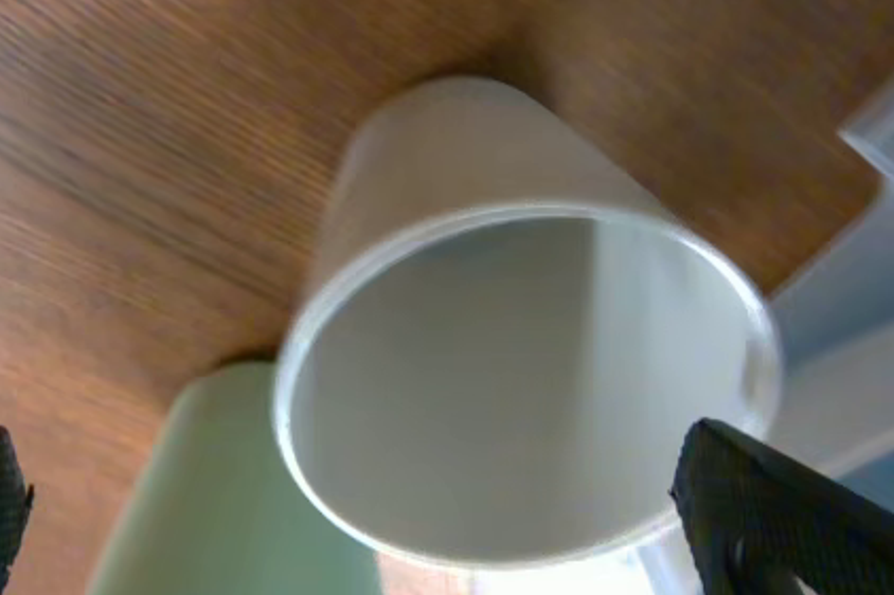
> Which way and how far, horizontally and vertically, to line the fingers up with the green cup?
0.029 metres left; 0.056 metres down
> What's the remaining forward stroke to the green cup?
Approximately 0.034 metres
